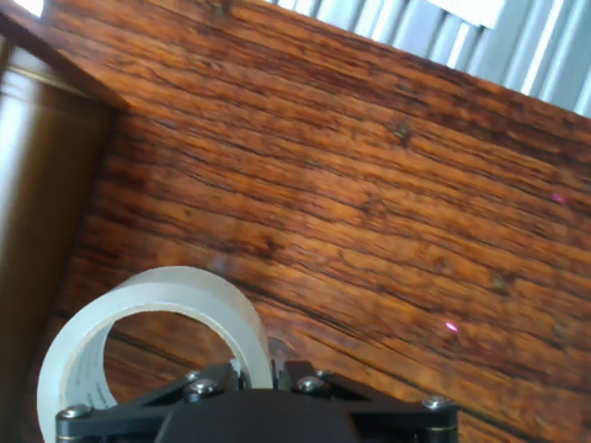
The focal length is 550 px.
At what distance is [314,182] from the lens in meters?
0.553

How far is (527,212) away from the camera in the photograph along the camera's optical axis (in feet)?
1.882

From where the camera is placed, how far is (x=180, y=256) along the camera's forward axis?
545mm

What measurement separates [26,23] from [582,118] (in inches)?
21.81

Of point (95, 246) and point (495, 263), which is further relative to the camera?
point (495, 263)

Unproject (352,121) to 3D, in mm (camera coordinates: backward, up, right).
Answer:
(-554, 100, 57)

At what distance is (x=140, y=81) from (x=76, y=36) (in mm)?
74

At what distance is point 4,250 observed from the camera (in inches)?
19.61

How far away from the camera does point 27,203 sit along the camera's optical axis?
1.647 feet

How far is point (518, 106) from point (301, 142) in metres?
0.221

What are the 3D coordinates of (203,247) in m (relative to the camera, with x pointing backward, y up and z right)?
(-0.546, -0.026, -0.091)

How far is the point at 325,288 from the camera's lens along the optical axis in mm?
559

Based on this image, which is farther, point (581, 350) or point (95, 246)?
point (581, 350)

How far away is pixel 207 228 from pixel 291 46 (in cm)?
19.7

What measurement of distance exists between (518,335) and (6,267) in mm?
501

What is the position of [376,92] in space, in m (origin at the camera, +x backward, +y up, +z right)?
(-0.555, 0.128, 0.080)

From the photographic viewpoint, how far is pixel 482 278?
0.572 m

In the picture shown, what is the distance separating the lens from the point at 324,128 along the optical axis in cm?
55.1

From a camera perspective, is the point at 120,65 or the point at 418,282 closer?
the point at 120,65

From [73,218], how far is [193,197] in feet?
0.383

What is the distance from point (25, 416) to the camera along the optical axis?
0.535m
